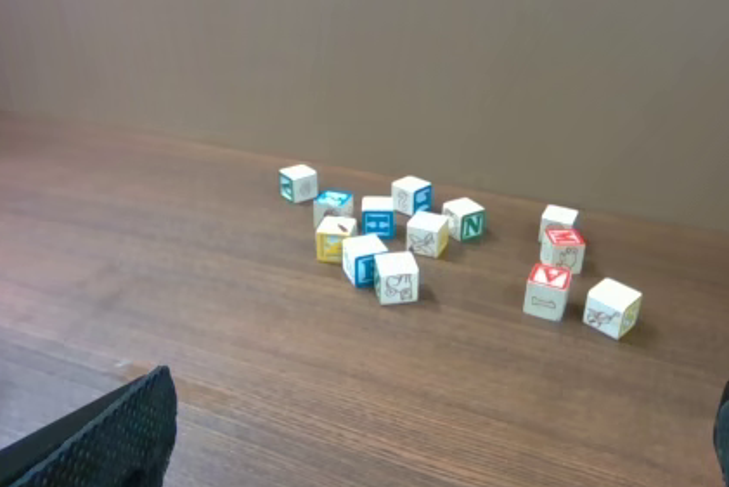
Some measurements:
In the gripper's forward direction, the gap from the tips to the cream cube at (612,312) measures 10.7 in.
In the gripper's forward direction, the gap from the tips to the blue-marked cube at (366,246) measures 13.2 in.
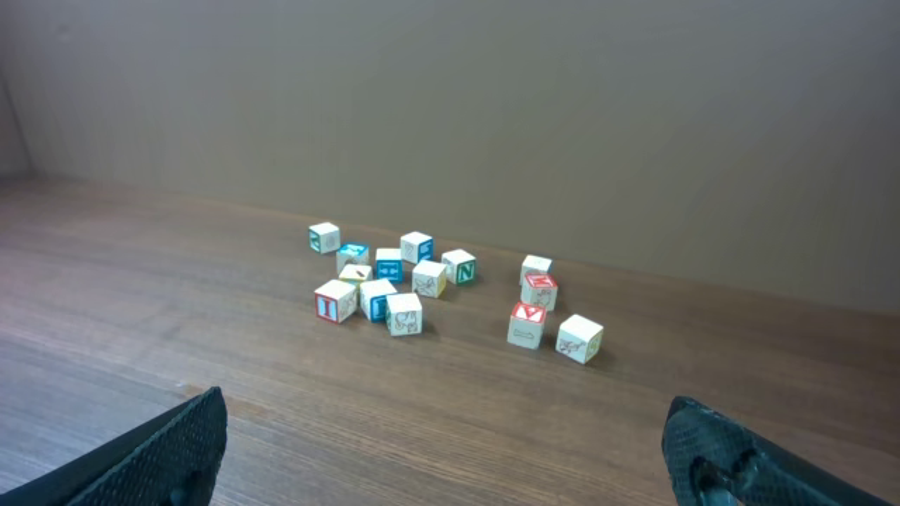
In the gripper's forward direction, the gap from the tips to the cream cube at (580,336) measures 10.8 in.
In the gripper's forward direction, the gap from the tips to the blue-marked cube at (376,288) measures 13.2 in.
